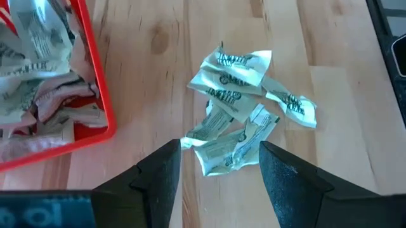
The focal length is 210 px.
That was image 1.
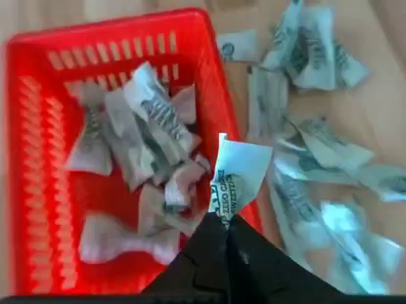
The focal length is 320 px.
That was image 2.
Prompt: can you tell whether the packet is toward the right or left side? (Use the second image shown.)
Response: left

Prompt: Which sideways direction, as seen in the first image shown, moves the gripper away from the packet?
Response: left

